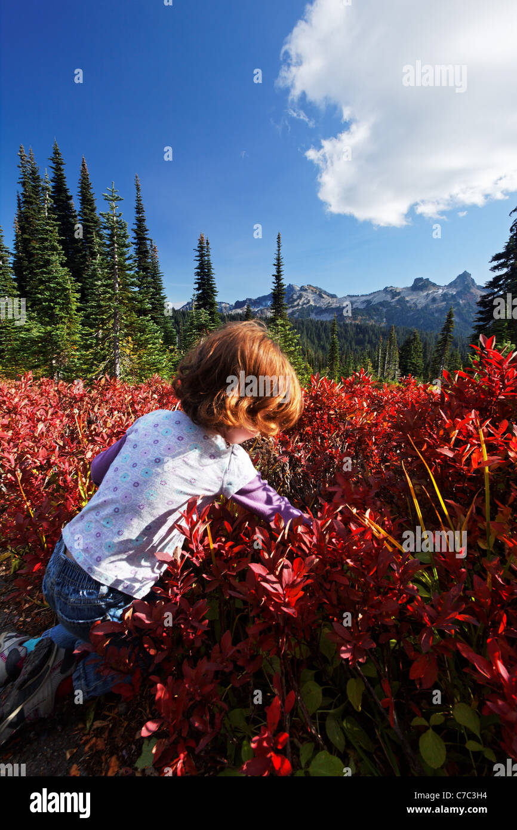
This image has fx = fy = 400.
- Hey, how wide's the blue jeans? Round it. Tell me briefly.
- About 0.21 meters.
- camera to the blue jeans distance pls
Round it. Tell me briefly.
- 0.71 meters or so.
